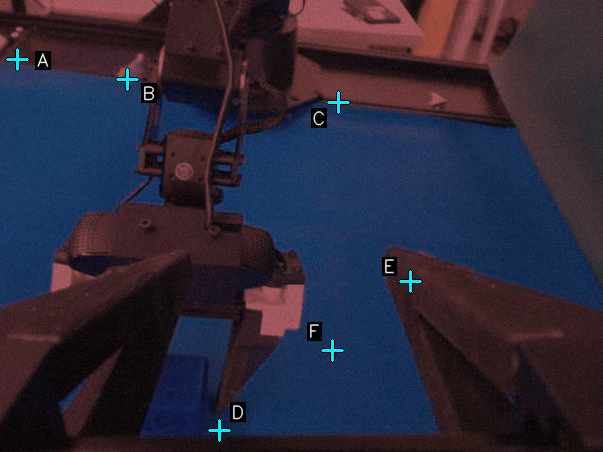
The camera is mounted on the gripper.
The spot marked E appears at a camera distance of 13.8 centimeters.
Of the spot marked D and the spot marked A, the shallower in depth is the spot marked D.
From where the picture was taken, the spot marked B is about 74.9 centimeters away.
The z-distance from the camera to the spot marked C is 77.7 centimeters.
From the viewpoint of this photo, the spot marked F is 49.0 centimeters away.
